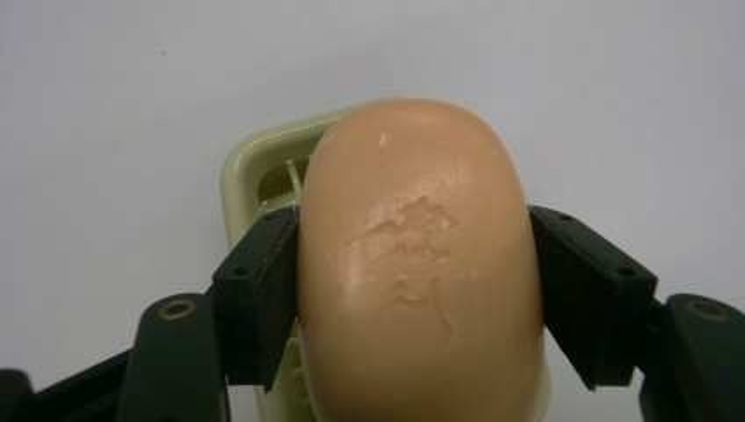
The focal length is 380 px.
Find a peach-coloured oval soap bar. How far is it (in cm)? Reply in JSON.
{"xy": [420, 317], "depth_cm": 7.3}
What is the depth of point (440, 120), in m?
0.089
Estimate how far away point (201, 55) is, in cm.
19.9
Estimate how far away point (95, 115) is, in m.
0.187
